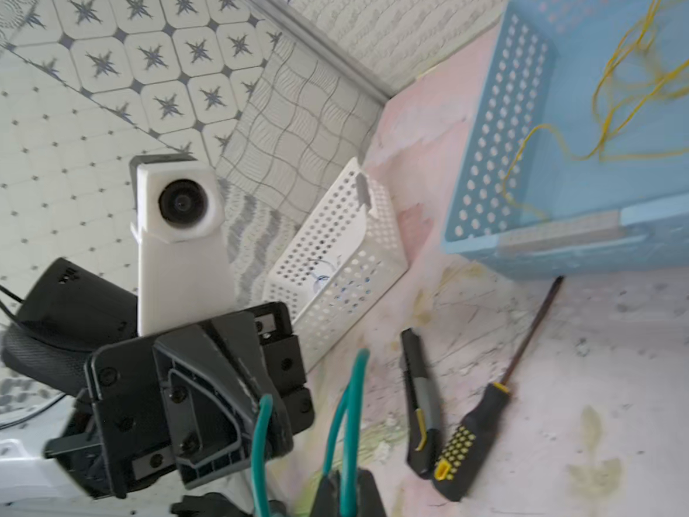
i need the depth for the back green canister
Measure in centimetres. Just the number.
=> No back green canister in this image
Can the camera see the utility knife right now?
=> Yes
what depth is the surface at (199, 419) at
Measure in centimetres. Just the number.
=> 17.0
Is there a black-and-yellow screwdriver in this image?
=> Yes
